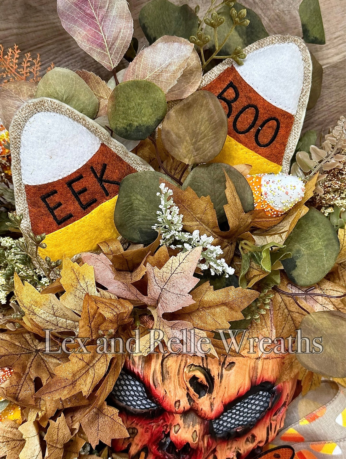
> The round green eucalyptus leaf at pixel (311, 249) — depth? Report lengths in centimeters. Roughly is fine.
Approx. 43 centimeters.
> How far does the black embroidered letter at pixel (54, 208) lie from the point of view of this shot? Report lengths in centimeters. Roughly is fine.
Approx. 41 centimeters.
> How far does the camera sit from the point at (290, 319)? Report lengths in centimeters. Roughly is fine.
Approx. 44 centimeters.
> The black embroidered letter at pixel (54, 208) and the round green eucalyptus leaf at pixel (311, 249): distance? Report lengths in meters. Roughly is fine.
Approx. 0.22 meters.
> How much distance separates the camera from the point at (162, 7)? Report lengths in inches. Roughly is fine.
Approx. 17 inches.
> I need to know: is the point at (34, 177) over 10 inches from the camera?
Yes.
